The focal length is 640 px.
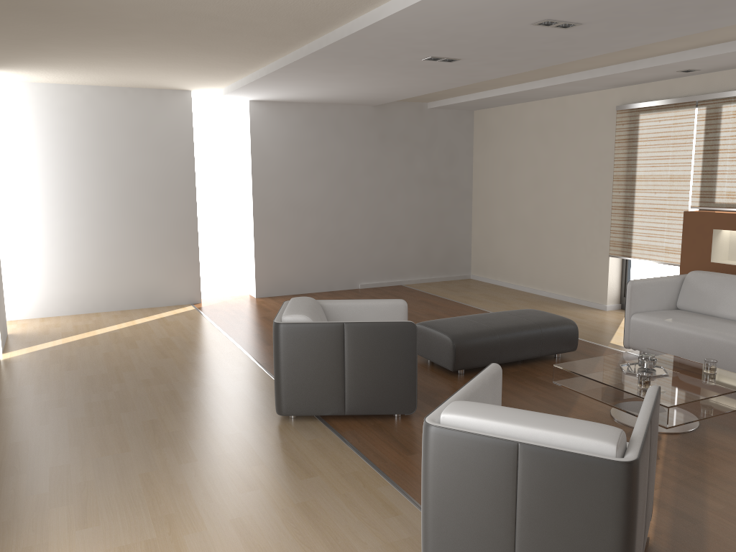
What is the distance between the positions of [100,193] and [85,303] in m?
1.29

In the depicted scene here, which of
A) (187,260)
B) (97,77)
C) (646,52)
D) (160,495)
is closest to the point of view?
(160,495)

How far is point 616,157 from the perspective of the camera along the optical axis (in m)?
7.10

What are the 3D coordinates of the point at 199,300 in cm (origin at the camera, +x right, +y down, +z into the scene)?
(-212, 31, 801)

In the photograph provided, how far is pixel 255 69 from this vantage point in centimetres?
616

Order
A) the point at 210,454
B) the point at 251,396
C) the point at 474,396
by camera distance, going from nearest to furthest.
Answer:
the point at 474,396, the point at 210,454, the point at 251,396

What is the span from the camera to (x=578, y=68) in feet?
20.5

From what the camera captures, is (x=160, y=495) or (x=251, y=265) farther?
(x=251, y=265)

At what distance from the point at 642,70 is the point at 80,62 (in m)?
5.11

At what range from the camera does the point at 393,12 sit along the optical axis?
3.77m

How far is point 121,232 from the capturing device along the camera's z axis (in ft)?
24.6

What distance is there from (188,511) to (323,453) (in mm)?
863

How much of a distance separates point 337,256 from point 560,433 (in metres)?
6.74

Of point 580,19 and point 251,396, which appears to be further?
point 251,396

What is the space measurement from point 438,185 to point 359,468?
6.43 m

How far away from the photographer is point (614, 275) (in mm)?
7398

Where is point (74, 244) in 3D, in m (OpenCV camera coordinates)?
(-3.36, -0.36, 7.29)

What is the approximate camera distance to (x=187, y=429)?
4.00m

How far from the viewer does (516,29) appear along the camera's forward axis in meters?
4.21

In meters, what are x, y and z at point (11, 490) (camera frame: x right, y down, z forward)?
(-1.81, 1.09, 3.23)

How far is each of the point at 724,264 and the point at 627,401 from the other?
9.76ft

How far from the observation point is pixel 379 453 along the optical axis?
3.63 meters

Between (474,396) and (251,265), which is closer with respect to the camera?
(474,396)
